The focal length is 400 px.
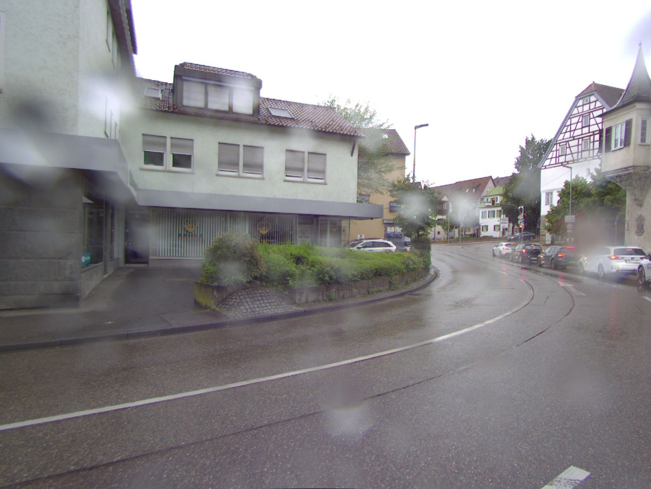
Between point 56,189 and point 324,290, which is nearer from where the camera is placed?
point 56,189

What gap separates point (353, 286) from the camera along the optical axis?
40.3 ft

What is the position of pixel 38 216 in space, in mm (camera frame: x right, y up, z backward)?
(-6140, 570, -8443)

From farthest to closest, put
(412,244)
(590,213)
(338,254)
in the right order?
(590,213), (412,244), (338,254)

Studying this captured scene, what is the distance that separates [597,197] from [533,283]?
25.9 m

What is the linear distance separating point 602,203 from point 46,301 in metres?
39.8

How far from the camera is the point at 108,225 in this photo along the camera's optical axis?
55.1 ft

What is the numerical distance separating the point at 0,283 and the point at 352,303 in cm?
809

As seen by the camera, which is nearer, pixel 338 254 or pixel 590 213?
pixel 338 254

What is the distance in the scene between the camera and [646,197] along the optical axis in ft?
77.5

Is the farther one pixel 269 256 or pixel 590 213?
pixel 590 213

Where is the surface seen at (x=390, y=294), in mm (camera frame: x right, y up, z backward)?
(2105, -1541, -13051)

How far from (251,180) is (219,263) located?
10309 millimetres

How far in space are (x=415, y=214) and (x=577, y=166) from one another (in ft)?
138

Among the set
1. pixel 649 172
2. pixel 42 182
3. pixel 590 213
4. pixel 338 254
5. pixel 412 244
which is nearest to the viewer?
pixel 42 182

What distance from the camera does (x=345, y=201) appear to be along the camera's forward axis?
20.2 meters

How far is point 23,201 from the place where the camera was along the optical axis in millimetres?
8337

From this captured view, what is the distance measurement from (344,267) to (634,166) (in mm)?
21280

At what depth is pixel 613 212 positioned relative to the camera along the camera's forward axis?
33154mm

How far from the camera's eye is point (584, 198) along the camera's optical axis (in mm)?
35590

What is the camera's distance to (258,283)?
32.7ft

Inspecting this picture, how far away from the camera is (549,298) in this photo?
11.5 metres

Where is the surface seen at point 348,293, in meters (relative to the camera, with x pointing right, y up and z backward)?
(0.70, -1.42, -12.03)
